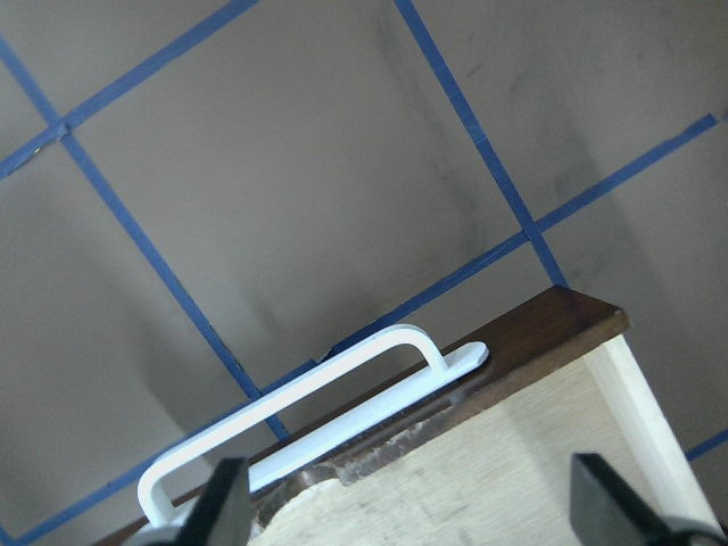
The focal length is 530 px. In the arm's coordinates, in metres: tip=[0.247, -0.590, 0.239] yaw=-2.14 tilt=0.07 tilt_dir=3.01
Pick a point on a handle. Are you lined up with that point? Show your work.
Handle: pixel (469, 357)
Spot straight below the gripper: (373, 300)
Gap right in the picture ≈ 0.040 m
Gap up in the picture ≈ 0.003 m
Picture right, in the arm's axes = (cos(yaw), sin(yaw)) = (cos(-2.14), sin(-2.14)) = (-0.539, -0.842)
Picture up, in the arm's axes = (-sin(yaw), cos(yaw)) = (0.842, -0.539)
Move = gap right · picture right + gap up · picture up = 0.040 · (-0.539, -0.842) + 0.003 · (0.842, -0.539) = (-0.019, -0.035) m
Goal = tip + move = (0.247, -0.590) + (-0.019, -0.035) = (0.228, -0.625) m
Distance to move = √((-0.019)² + (-0.035)²) = 0.040 m
Lined up (within 0.02 m)? 0.040 ≥ 0.02, so no
